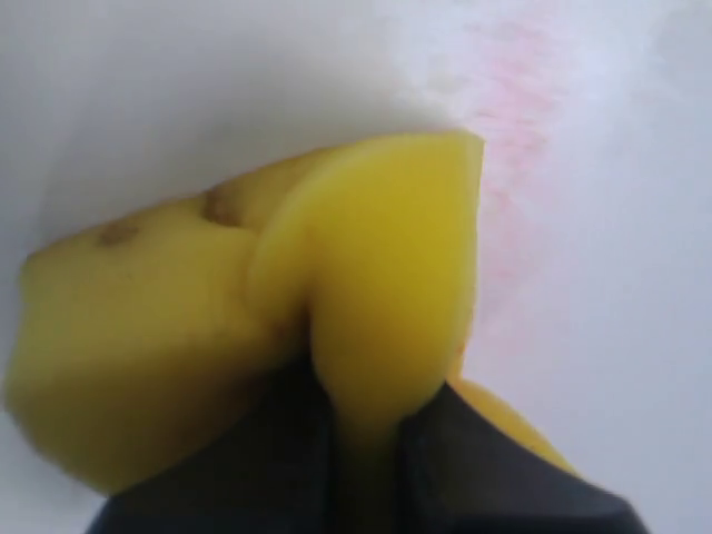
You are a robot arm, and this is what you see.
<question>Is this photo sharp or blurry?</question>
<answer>It is blurry, with soft edges and little fine detail.</answer>
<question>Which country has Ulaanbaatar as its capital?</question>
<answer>Mongolia</answer>
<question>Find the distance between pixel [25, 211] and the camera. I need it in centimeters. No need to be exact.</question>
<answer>13</answer>
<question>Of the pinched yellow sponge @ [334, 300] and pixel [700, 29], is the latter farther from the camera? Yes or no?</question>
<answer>Yes.</answer>
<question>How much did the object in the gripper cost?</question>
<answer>The photo can't tell us what it cost.</answer>
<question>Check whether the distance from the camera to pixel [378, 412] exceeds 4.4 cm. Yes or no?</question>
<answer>Yes.</answer>
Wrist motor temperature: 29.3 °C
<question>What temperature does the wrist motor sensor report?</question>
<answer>29.3 °C</answer>
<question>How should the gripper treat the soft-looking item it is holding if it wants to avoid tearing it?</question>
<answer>It should use a gentle, steady grip and avoid twisting or yanking it.</answer>
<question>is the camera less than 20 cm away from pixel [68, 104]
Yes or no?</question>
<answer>Yes.</answer>
